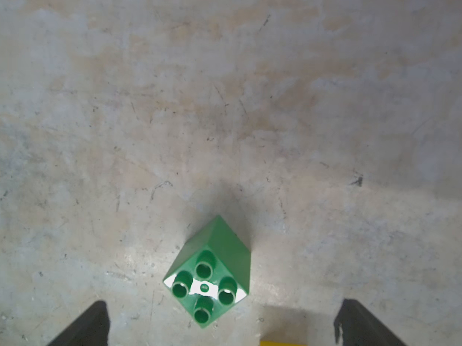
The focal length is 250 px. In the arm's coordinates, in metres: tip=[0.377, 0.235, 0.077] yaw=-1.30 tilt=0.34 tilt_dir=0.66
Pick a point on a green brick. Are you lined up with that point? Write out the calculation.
Green brick: at (211, 264)
Where the gripper would land: (237, 264)
Error right in the image ≈ -0.011 m
Error up in the image ≈ 0.004 m
Image right, in the arm's axes = (cos(yaw), sin(yaw)) = (cos(-1.30), sin(-1.30)) = (0.267, -0.964)
Image up, in the arm's axes = (-sin(yaw), cos(yaw)) = (0.964, 0.267)
Move = error right · image right + error up · image up = -0.011 · (0.267, -0.964) + 0.004 · (0.964, 0.267) = (0.001, 0.012) m
New position = tip + move = (0.377, 0.235) + (0.001, 0.012) = (0.378, 0.247) m
Length of the move = √(0.001² + 0.012²) = 0.012 m
Lined up (within 0.02 m)? 0.012 < 0.02, so yes
